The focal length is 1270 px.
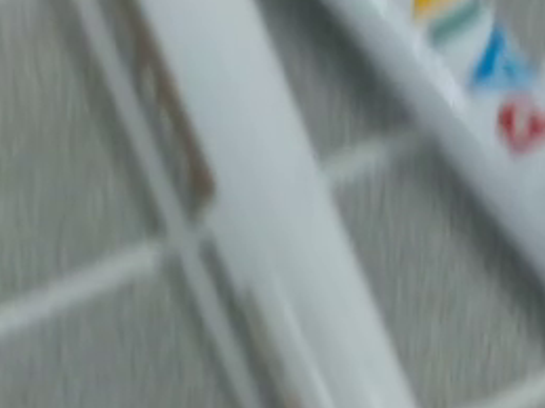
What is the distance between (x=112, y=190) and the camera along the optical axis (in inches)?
6.42

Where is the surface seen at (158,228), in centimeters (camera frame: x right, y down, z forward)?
(-1.5, 0.3, 16.4)

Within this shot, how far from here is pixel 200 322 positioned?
16.6 cm

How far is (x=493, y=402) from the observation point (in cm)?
17.4

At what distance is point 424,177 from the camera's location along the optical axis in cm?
17.2

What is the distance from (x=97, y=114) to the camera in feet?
0.535

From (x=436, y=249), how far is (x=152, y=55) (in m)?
0.046

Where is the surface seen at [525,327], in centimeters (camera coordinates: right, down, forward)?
(3.4, 1.7, 17.5)

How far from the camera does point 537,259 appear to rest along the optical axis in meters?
0.172

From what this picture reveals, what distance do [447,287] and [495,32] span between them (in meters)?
0.034

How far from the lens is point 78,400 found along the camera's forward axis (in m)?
0.162

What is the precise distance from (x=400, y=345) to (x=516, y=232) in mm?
21

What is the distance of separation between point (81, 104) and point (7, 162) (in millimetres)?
12

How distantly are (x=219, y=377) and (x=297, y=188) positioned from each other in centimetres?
2.7

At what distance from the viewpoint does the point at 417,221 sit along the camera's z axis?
0.565ft

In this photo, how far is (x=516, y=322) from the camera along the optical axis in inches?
6.89

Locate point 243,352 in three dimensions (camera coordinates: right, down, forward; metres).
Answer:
(-0.004, 0.020, 0.167)

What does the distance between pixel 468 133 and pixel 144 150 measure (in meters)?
0.041
